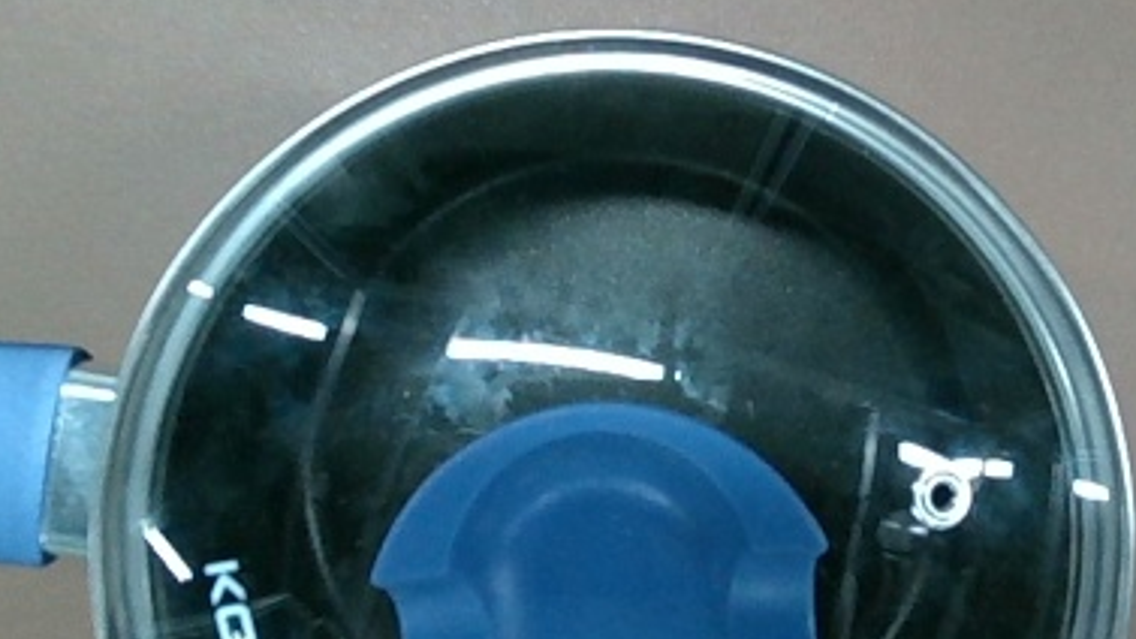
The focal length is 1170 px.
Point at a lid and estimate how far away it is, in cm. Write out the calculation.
Pixel: (580, 275)
Opposite edges: (100, 536), (1128, 536)
Apparent size = 1128 - 100 = 1028 px
True size ~ 17.4 cm
Depth = focal length * true size / apparent size = 1170 * 17.4 / 1028 = 19.8 cm
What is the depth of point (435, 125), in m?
0.199
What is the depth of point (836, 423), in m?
0.218
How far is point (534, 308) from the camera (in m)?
0.218
